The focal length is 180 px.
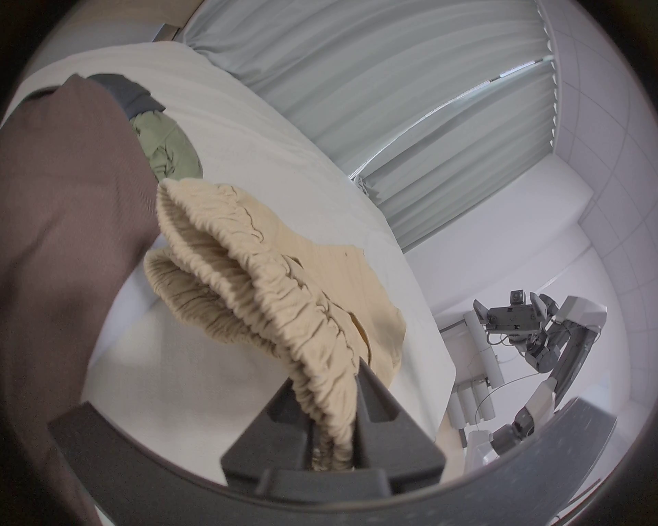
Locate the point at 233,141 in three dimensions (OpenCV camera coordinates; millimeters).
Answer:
(-196, -248, 292)

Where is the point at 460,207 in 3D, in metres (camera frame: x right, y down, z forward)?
(1.497, -0.636, 1.693)

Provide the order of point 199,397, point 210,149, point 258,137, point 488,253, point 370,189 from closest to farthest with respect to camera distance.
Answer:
point 199,397 < point 210,149 < point 258,137 < point 370,189 < point 488,253

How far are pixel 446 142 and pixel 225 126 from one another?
59.28 inches

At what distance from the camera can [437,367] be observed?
1.902 feet

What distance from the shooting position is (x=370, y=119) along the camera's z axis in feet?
3.06

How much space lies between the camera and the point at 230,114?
1.122 ft

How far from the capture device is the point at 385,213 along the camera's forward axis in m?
1.71

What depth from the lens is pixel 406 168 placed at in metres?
1.26

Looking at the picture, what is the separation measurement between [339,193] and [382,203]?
101.3cm

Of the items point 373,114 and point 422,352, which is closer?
point 422,352

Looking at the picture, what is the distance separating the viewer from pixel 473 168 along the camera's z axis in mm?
1288

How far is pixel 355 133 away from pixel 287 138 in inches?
25.76

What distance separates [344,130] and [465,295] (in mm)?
2133

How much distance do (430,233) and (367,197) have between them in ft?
3.68

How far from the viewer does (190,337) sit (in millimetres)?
116

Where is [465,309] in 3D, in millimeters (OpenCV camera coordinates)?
(1730, 589, 1880)

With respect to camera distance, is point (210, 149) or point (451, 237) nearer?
point (210, 149)

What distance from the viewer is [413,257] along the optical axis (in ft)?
7.07

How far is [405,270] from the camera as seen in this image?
100.8 centimetres

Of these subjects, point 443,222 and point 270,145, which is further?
point 443,222

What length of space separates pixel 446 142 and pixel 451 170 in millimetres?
348

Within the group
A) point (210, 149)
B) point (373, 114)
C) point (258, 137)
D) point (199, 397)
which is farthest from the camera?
point (373, 114)
